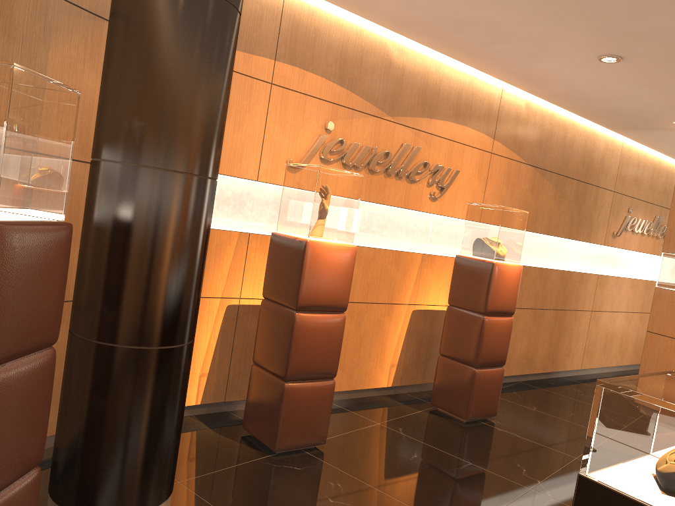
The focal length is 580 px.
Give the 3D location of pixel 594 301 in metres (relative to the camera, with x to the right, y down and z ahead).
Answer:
(3.57, 0.67, 8.10)

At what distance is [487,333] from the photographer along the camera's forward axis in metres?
5.26

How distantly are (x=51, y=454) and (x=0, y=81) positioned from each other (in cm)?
252

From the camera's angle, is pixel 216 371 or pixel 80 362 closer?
pixel 80 362

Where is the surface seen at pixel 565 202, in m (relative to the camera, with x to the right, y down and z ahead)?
(2.84, -0.63, 7.26)

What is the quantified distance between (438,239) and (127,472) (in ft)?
12.7

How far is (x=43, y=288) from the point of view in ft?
6.89

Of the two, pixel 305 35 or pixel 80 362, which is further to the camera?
pixel 305 35

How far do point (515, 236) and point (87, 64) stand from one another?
3.80m

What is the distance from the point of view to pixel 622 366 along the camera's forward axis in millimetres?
9068

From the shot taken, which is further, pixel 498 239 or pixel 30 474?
pixel 498 239

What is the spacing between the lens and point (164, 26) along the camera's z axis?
262 cm

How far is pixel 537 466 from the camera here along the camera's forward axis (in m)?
4.56

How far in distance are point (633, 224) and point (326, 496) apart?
22.2 feet

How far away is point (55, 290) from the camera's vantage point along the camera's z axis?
7.18ft

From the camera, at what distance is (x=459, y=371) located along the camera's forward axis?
17.7 ft

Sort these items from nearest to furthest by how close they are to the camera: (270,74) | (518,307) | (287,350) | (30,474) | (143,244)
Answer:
(30,474) < (143,244) < (287,350) < (270,74) < (518,307)

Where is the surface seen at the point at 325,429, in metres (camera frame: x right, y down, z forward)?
(-0.09, 1.27, 4.21)

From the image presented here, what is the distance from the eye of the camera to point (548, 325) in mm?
7433

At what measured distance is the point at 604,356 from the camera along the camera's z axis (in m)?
8.53

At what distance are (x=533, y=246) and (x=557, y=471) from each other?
10.1ft

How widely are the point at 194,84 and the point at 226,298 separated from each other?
2106mm

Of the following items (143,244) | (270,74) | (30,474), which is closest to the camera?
(30,474)
